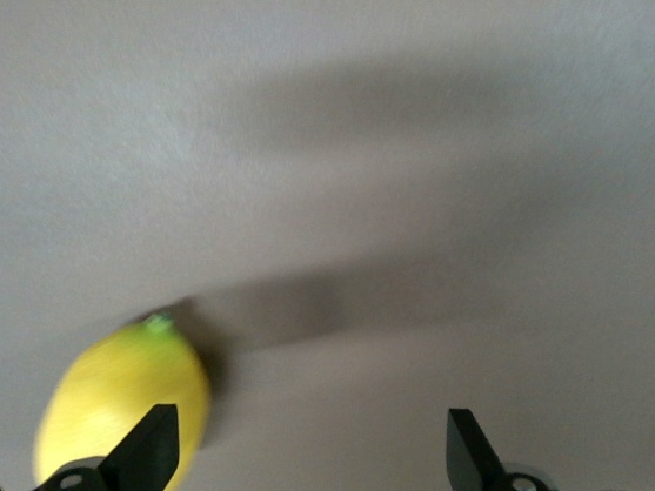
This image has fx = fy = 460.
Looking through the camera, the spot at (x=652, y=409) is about 0.238 m away.
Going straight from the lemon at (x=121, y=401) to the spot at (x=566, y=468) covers 0.234 m.
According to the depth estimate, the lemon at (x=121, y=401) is 0.180 m from the camera.
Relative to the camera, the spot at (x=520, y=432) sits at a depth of 0.240 m.
